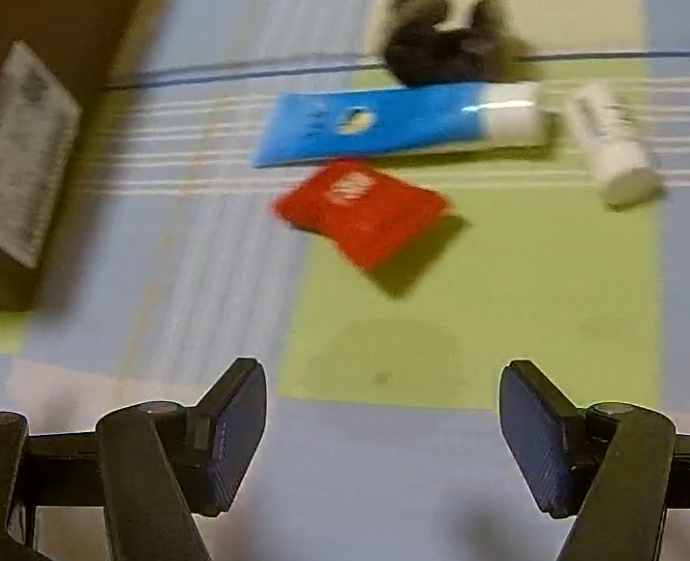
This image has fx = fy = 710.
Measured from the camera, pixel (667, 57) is 30.9 cm away.
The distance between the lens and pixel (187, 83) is 39.8 cm.
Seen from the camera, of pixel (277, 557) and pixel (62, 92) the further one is pixel (62, 92).
